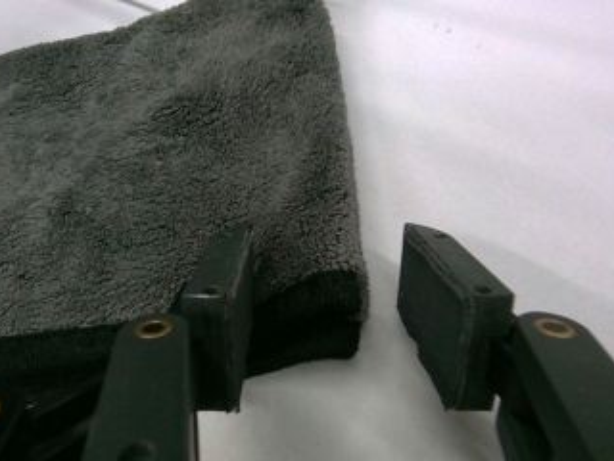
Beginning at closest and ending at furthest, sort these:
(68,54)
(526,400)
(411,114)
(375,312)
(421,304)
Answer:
(526,400)
(421,304)
(375,312)
(411,114)
(68,54)

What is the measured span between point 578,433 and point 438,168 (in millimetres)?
97

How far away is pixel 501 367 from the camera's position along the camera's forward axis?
6.9cm

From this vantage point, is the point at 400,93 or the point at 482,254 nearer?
the point at 482,254

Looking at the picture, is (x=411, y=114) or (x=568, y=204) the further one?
(x=411, y=114)

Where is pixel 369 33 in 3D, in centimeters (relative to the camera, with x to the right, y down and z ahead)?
(2.6, -8.1, 17.2)

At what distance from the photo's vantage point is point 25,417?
0.180ft

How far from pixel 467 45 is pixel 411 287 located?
113 mm

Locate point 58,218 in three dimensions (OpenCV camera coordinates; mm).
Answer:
(-66, -3, 108)

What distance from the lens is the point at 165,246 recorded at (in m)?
0.098

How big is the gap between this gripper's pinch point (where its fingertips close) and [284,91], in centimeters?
5.3

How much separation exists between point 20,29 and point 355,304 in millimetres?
269

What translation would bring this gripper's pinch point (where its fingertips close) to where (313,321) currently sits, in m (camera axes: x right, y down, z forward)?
(-0.004, 0.011, -0.024)

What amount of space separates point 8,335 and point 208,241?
0.161ft

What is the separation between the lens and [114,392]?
53 mm

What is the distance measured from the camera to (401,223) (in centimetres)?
12.7

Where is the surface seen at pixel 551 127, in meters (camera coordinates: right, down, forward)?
(0.077, -0.032, 0.134)

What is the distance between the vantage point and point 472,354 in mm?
71

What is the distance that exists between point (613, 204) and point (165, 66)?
15.1cm

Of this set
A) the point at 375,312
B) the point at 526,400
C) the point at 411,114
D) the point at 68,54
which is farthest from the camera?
the point at 68,54

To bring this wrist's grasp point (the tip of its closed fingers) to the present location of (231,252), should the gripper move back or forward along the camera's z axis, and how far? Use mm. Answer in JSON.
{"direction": "back", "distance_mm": 30}

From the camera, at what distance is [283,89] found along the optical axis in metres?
0.125

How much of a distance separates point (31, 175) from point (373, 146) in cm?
11.2

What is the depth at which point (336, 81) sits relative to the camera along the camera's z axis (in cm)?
12.2

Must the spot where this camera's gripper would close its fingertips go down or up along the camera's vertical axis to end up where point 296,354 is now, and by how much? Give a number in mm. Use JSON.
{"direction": "down", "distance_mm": 22}

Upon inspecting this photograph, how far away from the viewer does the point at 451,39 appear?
16.2 centimetres

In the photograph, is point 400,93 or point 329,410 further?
point 400,93
